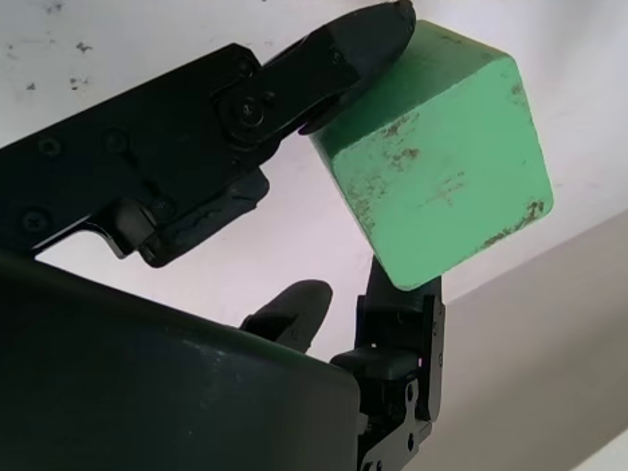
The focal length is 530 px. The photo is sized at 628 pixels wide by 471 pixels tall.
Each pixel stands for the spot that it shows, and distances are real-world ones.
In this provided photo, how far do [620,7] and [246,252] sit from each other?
0.364 m

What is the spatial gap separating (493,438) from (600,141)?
0.361 metres

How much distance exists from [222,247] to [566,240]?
0.583 metres

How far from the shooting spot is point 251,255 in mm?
415

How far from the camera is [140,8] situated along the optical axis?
241mm

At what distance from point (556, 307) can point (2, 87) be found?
678 mm

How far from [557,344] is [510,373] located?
0.080m

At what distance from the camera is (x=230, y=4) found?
26.0 centimetres

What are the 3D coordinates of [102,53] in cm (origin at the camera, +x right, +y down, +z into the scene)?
(-9.9, -8.5, 24.7)

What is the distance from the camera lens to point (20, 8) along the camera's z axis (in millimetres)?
218

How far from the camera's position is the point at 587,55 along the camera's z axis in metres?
0.454

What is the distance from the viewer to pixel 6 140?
253mm

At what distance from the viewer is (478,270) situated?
2.235ft

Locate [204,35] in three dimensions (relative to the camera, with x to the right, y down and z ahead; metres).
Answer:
(-0.055, -0.100, 0.264)

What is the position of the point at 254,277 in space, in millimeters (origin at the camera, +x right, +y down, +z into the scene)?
(-49, 35, 439)

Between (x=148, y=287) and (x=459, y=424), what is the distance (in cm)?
41.3

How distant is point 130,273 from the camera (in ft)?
1.173

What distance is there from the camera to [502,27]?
374 mm
